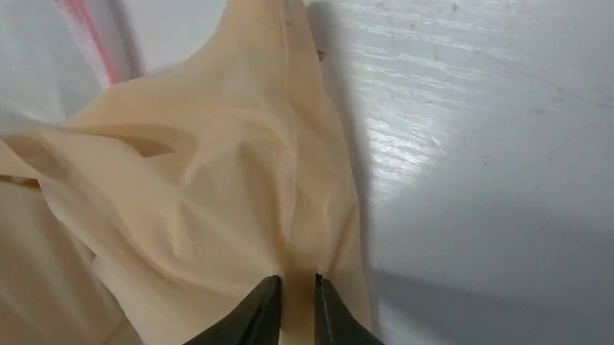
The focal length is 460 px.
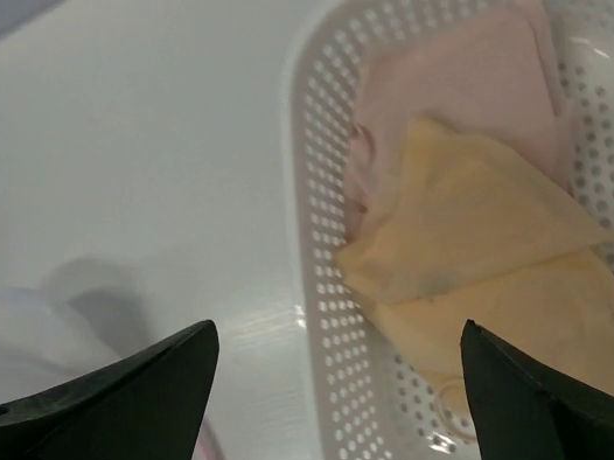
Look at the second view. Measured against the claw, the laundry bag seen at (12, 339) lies left.
